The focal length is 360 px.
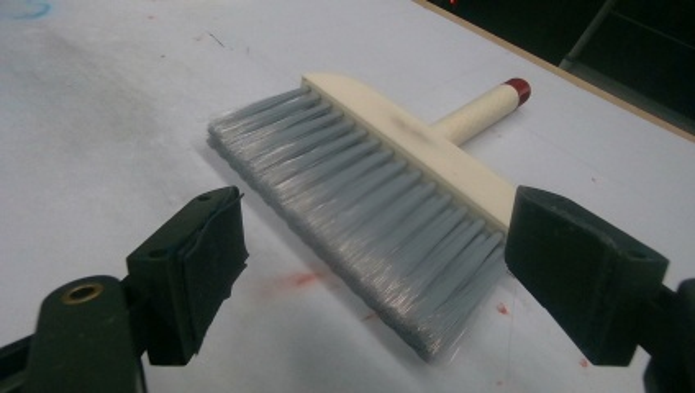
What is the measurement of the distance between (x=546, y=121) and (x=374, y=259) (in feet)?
0.770

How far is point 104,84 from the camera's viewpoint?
202 millimetres

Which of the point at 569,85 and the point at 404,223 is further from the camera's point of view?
the point at 569,85

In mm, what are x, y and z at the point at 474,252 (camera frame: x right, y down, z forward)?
(56, 24, 155)

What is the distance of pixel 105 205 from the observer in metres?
0.150

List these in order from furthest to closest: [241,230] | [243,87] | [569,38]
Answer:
1. [569,38]
2. [243,87]
3. [241,230]

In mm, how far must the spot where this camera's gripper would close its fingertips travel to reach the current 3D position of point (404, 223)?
50

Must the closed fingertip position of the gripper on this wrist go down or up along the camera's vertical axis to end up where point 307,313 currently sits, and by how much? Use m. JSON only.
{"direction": "down", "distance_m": 0.036}

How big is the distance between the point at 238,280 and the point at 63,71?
170 mm

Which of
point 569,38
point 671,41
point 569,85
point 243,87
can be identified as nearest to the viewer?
point 243,87

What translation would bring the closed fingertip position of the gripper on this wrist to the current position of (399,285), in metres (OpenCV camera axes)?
(0.012, 0.026, 0.027)

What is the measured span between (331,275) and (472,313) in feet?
0.191

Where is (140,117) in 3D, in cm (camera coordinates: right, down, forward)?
(-11.1, -4.3, 19.0)

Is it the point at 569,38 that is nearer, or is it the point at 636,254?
the point at 636,254

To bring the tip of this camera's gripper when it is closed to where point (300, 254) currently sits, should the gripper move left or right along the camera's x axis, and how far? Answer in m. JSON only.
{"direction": "left", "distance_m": 0.028}

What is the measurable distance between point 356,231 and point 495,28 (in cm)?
188.8

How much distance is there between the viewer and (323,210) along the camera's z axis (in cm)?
15.5

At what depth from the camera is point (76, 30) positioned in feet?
0.763

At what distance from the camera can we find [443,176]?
17.5 cm

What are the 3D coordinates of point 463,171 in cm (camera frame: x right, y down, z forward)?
(6.0, -1.3, 18.1)

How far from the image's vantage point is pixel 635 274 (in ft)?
0.216

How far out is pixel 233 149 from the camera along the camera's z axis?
17.1 centimetres

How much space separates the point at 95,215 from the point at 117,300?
0.106 meters

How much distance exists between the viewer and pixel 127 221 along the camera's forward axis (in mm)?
147

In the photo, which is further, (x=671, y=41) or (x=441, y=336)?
(x=671, y=41)

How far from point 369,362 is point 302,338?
0.085 feet

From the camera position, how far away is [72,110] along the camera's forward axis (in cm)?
18.2
